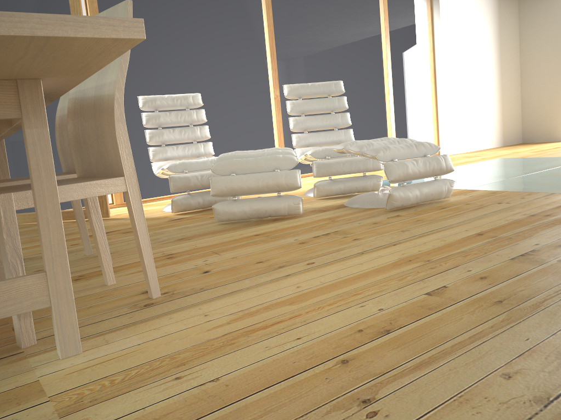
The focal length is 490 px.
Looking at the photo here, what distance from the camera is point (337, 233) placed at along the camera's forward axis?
249 centimetres

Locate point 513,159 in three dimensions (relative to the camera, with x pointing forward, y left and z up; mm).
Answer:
(5582, -2678, 585)

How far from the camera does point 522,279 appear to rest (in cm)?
156

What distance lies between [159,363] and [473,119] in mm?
7200

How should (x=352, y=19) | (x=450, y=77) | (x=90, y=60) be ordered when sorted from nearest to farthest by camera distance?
1. (x=90, y=60)
2. (x=352, y=19)
3. (x=450, y=77)

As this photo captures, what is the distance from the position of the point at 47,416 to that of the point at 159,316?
0.54m

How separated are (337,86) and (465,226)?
239cm

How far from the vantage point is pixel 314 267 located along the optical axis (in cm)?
191

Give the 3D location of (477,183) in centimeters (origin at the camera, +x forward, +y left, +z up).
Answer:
(387, -156, 21)

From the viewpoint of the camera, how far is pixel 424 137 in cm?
697

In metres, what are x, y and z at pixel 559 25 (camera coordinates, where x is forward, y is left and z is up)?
(7.47, -4.32, 2.87)

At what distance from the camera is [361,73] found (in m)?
6.16

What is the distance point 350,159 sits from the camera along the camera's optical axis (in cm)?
373

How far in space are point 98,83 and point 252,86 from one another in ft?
12.1

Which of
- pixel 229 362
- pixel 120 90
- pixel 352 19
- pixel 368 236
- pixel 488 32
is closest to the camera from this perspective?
pixel 229 362

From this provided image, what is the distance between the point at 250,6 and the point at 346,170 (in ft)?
8.15

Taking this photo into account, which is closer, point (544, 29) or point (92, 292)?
point (92, 292)

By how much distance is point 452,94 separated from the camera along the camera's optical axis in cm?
704

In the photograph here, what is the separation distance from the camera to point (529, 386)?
958mm

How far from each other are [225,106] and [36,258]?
9.55 feet

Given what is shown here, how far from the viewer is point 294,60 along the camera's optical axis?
5.53 meters

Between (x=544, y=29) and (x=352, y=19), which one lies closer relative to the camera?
(x=352, y=19)

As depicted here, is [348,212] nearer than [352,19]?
Yes
